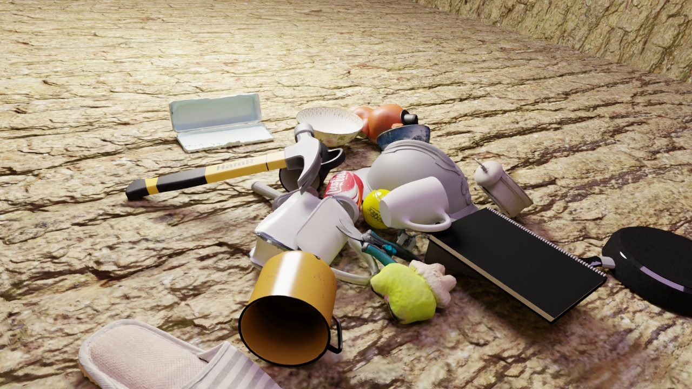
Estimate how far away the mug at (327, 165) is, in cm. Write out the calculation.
Endpoints: (285, 189), (343, 150)
Actual size: about 12.7 cm
Size in pixels = sqrt((343 - 285)^2 + (189 - 150)^2) = 70 px
Focal length: about 500 px
Distance = focal length * actual size / size in pixels = 500 * 12.7 / 70 = 90.7 cm
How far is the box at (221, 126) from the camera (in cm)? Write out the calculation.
Endpoints: (172, 128), (261, 115)
Actual size: about 18.8 cm
Size in pixels = sqrt((261 - 172)^2 + (128 - 115)^2) = 90 px
Distance = focal length * actual size / size in pixels = 500 * 18.8 / 90 = 104.4 cm
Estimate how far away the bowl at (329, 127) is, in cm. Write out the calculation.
Endpoints: (297, 122), (363, 122)
Actual size: about 14.1 cm
Size in pixels = 363 - 297 = 66 px
Distance = focal length * actual size / size in pixels = 500 * 14.1 / 66 = 106.8 cm
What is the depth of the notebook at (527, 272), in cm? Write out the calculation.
Endpoints: (432, 233), (577, 304)
Actual size: about 23.2 cm
Size in pixels = sqrt((577 - 432)^2 + (304 - 233)^2) = 161 px
Distance = focal length * actual size / size in pixels = 500 * 23.2 / 161 = 72.0 cm
